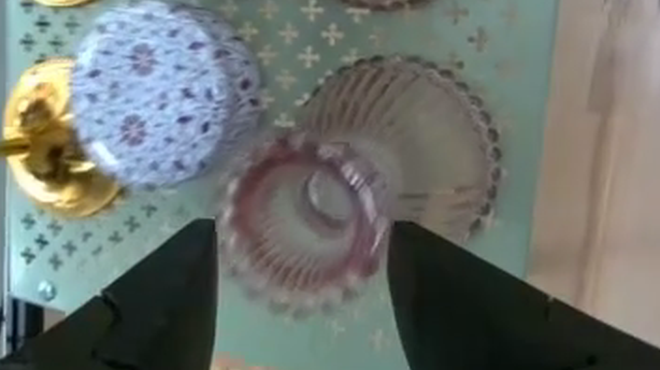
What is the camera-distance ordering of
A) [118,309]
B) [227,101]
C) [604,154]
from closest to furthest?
[118,309], [227,101], [604,154]

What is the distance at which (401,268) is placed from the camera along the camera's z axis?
10.2cm

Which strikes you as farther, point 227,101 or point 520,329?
point 227,101

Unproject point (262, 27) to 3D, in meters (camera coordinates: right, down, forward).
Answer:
(-0.025, -0.058, 0.219)

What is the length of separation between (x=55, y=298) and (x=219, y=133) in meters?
0.14

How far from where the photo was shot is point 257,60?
0.724 ft

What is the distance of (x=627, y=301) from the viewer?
32.8 cm

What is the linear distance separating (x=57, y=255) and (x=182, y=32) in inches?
5.52

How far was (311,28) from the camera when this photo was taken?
21.4 centimetres

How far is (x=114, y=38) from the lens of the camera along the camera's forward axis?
0.20 m

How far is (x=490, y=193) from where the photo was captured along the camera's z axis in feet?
0.68

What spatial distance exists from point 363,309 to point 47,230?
14.7 centimetres

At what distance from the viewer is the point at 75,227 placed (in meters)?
0.26

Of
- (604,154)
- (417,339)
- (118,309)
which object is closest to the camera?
(118,309)

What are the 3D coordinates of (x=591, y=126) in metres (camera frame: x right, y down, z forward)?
(0.128, -0.030, 0.318)

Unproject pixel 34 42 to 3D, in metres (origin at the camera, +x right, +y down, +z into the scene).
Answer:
(-0.131, -0.063, 0.249)

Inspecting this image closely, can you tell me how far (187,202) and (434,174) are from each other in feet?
0.33

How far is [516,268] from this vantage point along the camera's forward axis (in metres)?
0.21

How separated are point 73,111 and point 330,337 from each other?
5.13 inches

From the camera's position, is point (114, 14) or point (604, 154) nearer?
point (114, 14)

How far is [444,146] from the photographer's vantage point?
0.21m

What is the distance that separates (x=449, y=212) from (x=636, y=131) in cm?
15.3

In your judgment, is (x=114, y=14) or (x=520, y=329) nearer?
(x=520, y=329)
